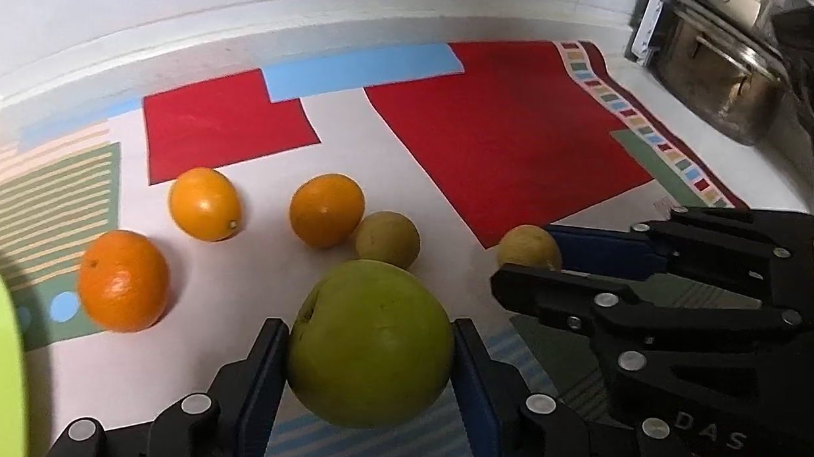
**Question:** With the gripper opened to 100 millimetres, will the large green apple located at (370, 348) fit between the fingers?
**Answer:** yes

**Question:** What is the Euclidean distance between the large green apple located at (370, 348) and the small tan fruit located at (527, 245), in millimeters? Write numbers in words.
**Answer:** eighty-three millimetres

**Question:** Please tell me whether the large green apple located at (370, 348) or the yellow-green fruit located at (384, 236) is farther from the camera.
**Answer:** the yellow-green fruit

